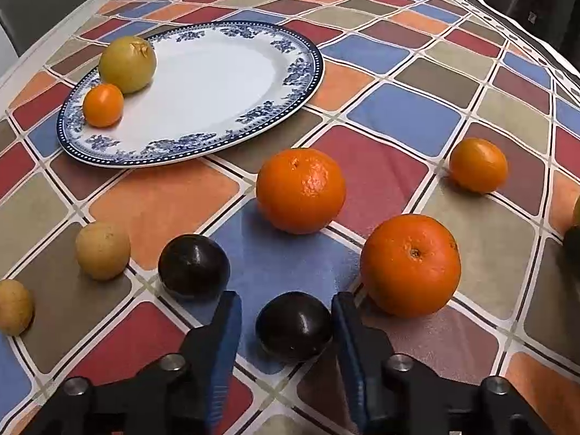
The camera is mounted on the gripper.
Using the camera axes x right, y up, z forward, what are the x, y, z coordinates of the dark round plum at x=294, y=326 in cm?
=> (0.3, -3.7, 10.7)
